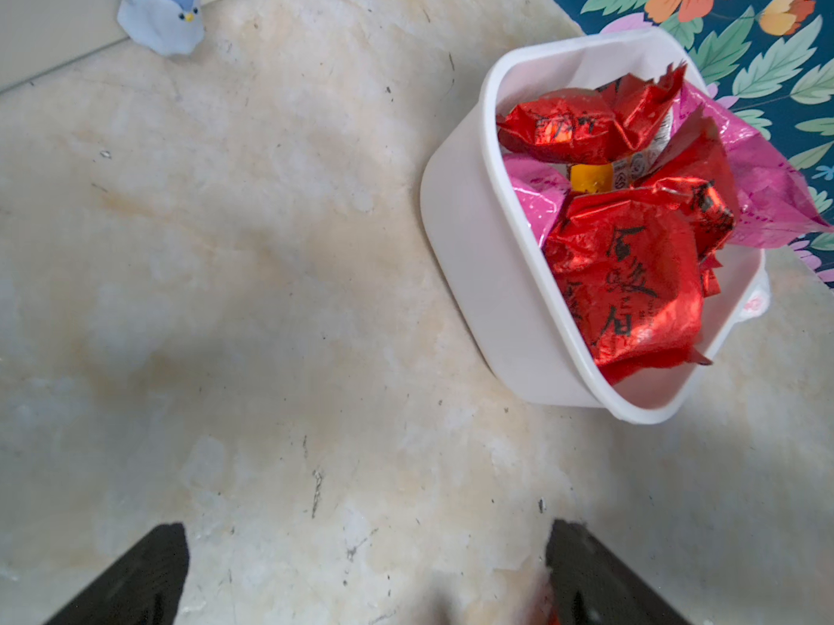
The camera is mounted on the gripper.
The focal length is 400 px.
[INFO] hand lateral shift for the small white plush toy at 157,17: Left: 8 cm
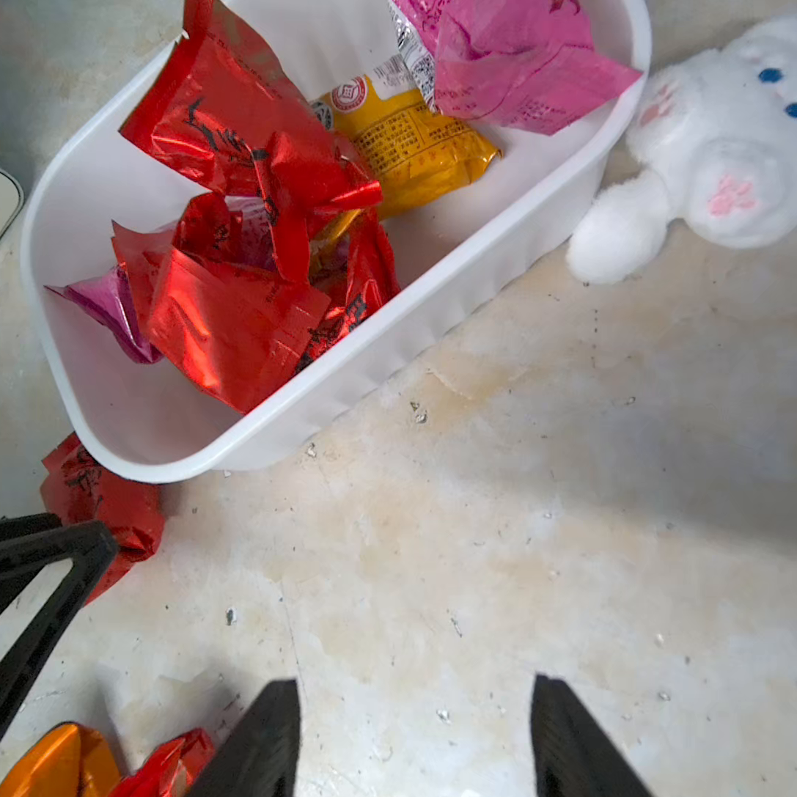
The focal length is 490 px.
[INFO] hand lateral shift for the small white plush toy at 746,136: Right: 12 cm
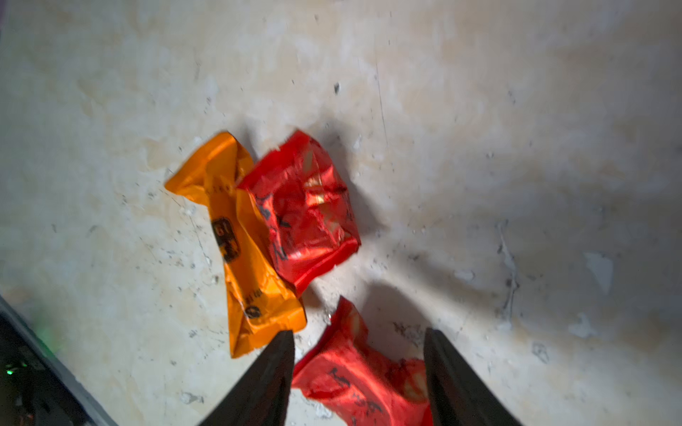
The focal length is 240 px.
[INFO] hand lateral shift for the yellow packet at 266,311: Left: 5 cm
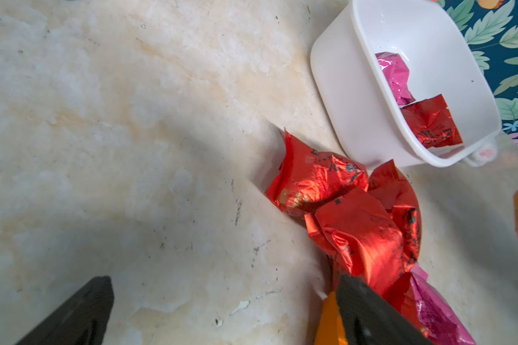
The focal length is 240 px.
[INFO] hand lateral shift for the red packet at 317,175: Right: 6 cm
